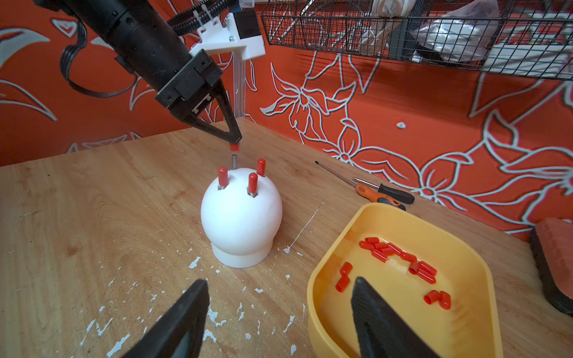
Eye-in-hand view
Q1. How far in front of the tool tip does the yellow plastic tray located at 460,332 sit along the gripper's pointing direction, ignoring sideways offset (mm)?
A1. ~69 millimeters

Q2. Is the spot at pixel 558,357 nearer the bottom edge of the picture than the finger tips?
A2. yes

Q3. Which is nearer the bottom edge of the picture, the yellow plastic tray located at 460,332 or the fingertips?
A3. the yellow plastic tray located at 460,332

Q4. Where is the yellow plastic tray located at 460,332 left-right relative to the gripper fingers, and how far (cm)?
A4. 20.5 centimeters to the right

